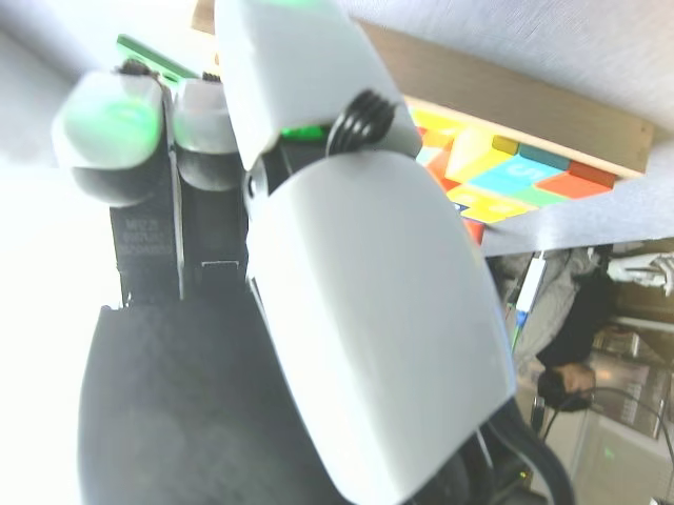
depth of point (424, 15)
142 millimetres

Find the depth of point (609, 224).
333 millimetres

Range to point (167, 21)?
193 millimetres

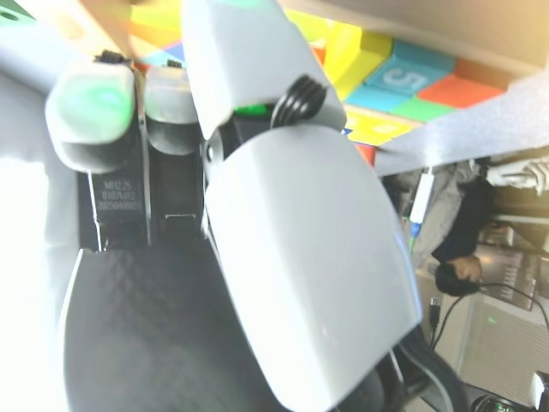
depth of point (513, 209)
1289 millimetres

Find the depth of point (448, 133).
296 millimetres

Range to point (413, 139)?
340 millimetres

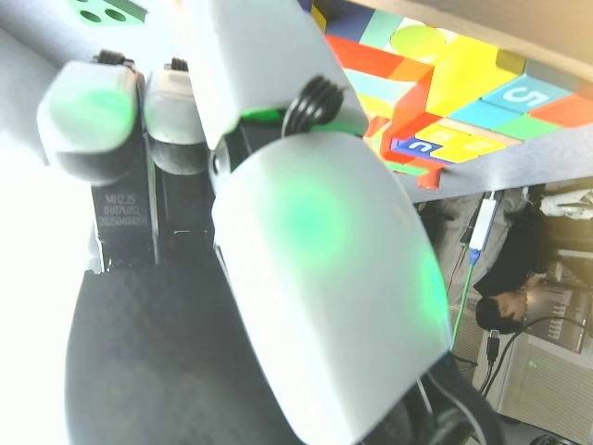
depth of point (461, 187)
498 millimetres

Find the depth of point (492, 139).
202 millimetres

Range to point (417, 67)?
188 millimetres

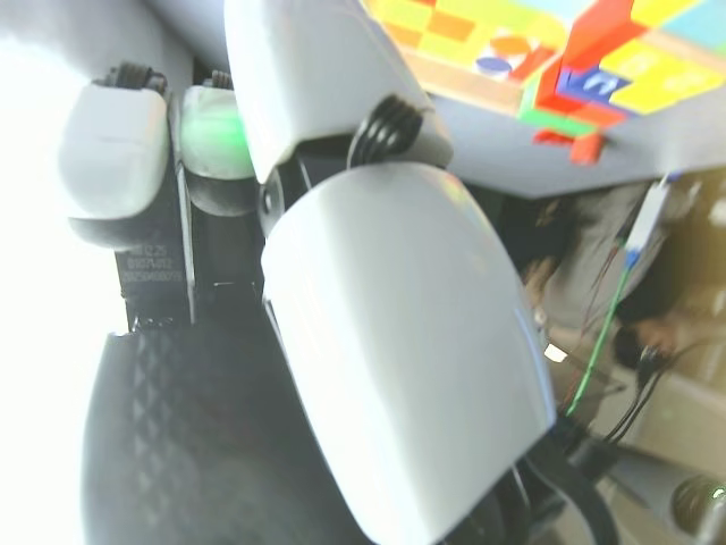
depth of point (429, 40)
280 millimetres

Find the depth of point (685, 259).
1298 millimetres

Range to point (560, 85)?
240 millimetres

